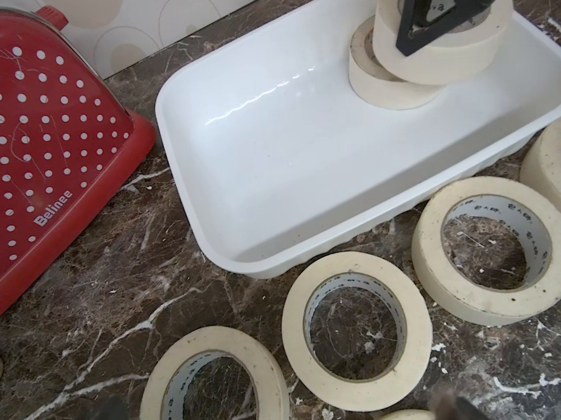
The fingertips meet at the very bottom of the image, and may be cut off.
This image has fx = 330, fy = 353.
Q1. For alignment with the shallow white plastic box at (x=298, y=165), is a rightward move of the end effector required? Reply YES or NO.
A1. YES

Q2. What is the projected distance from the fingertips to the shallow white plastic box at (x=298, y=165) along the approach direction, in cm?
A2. 29.3

